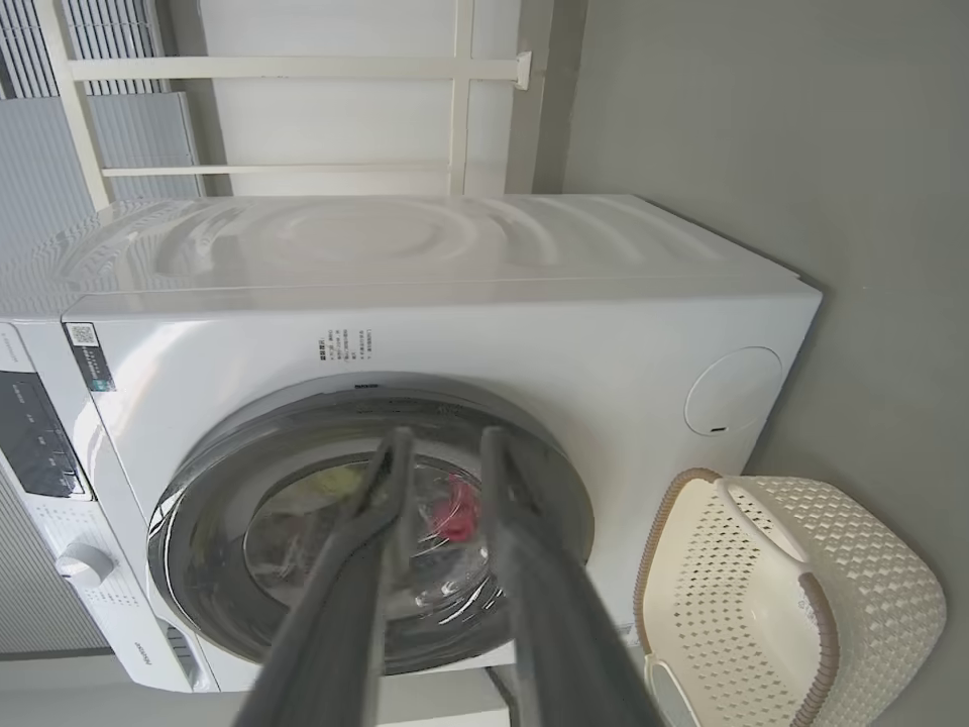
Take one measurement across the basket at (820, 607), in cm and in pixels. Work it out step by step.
True size ≈ 28.6 cm
Endpoints: (636, 593), (946, 617)
Size in the image = √((946 − 636)² + (617 − 593)²) = 311 px
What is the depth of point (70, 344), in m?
0.381
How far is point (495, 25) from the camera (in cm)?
96.2
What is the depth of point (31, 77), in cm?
86.3
